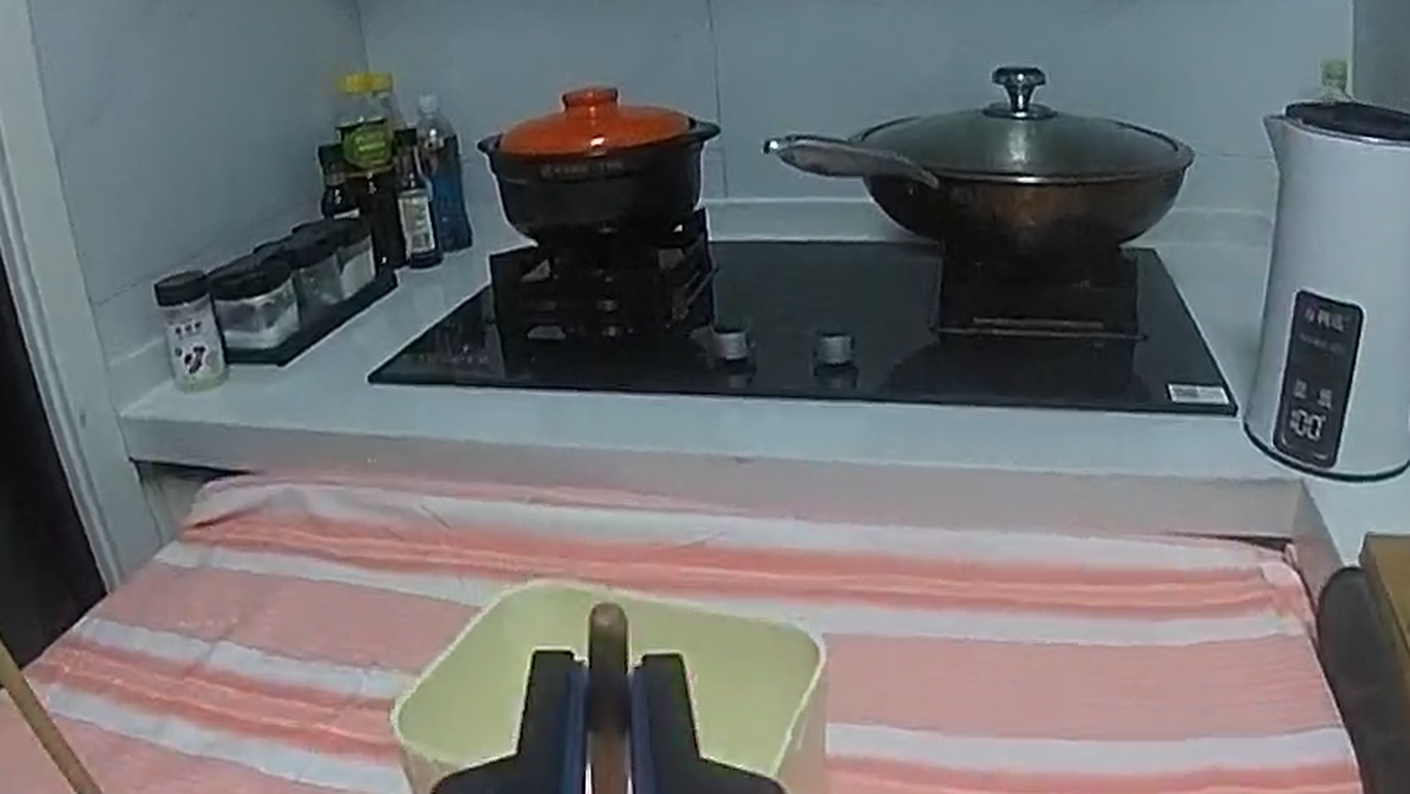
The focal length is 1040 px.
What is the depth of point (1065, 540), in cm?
66.0
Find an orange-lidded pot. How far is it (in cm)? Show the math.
Position in the image: (603, 166)
Edge pixels: (492, 169), (702, 162)
Size in pixels = sqrt((702 - 492)**2 + (169 - 162)**2) = 210 px
Actual size ~ 20.4 cm
Distance from the camera = focal length * actual size / size in pixels = 1040 * 20.4 / 210 = 101.0 cm
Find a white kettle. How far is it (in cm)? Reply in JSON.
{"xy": [1363, 281], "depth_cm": 53.7}
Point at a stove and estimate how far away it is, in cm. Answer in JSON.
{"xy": [786, 332], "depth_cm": 94.1}
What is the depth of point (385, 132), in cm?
124.7
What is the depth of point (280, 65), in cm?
116.7
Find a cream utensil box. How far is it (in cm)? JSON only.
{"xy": [449, 713], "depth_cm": 44.4}
